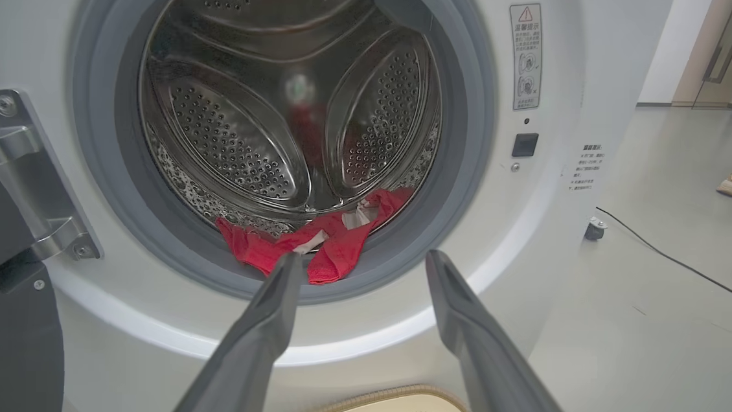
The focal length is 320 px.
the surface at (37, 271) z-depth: 19.9 cm
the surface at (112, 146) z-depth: 21.1 cm
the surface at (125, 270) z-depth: 25.8 cm
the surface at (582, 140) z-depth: 26.1 cm
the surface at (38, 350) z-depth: 20.4 cm
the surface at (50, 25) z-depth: 16.8 cm
